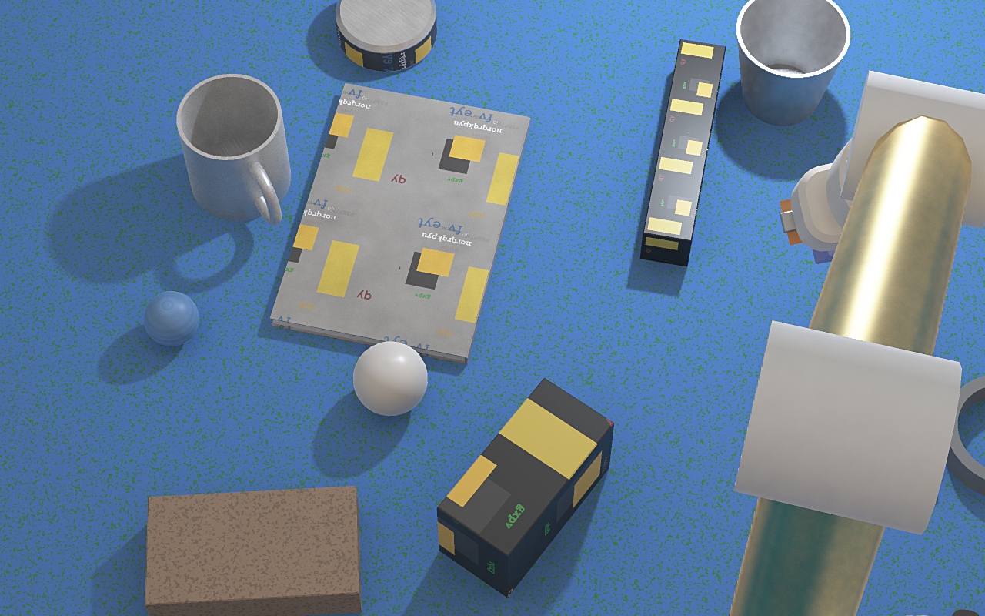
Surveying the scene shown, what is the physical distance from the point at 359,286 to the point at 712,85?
1.098 ft

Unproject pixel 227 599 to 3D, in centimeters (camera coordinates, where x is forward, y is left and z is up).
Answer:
(148.3, 18.9, -20.7)

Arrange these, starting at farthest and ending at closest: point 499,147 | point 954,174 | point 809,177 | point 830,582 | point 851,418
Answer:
1. point 499,147
2. point 809,177
3. point 954,174
4. point 830,582
5. point 851,418

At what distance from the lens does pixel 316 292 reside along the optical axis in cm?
163.9

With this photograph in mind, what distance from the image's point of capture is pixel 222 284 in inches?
65.22

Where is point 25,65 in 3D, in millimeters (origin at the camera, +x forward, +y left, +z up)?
(1764, 395, 206)

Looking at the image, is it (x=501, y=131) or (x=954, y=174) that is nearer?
(x=954, y=174)

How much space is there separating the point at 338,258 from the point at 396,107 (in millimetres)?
152

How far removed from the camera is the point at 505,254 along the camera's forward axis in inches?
65.76

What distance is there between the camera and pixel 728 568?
1.535 m

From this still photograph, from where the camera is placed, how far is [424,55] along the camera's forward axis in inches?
69.29

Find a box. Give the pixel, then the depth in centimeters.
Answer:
[525,487], 148.3 centimeters

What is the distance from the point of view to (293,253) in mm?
1656

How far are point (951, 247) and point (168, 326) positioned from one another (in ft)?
2.508

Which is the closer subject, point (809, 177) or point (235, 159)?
point (809, 177)

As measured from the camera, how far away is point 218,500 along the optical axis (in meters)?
1.521

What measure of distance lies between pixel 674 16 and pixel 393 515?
52.1 centimetres

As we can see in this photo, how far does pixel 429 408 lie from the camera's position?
160.1 centimetres
